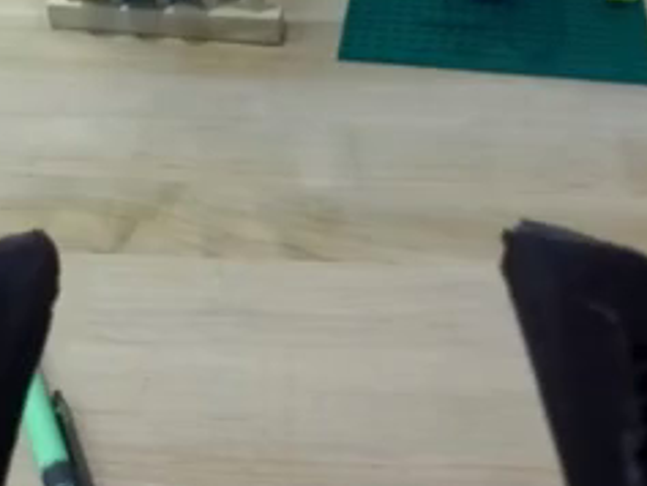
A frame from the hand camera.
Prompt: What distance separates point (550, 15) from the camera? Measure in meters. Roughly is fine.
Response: 0.53 meters

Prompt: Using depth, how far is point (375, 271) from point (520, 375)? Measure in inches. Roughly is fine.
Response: 3 inches

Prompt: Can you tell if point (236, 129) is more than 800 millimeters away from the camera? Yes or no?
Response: no

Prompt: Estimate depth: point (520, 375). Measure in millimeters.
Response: 364 millimeters

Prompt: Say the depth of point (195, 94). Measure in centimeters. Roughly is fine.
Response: 48 centimeters

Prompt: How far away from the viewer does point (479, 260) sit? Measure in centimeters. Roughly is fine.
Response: 40 centimeters

